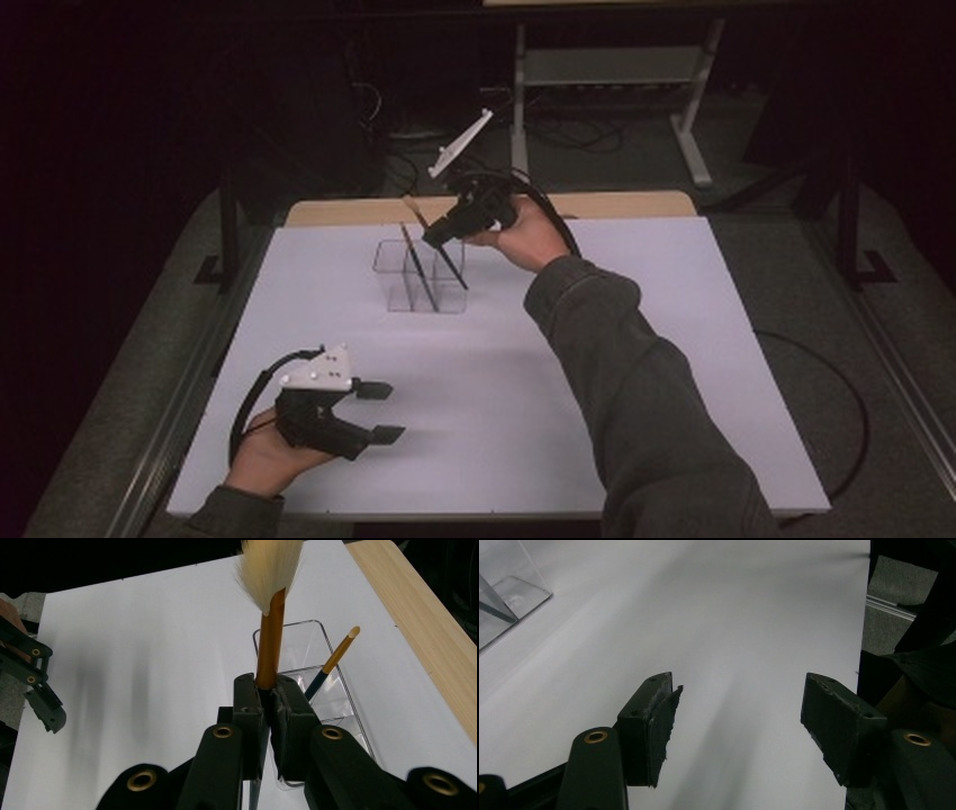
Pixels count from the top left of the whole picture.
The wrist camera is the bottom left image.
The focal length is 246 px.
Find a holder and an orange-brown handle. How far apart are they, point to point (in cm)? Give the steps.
Holder: at (338, 709), depth ≈ 20.3 cm
Orange-brown handle: at (270, 646), depth ≈ 8.9 cm
Gap across the image ≈ 8.1 cm
Depth gap = 20.3 - 8.9 = 11.4 cm
Total distance = sqrt(gap across the image^2 + depth gap^2) = sqrt(8.1^2 + 11.4^2) = 14.0 cm
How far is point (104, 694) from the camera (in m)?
0.314
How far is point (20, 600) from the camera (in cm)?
120.4
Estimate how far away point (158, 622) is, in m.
0.362
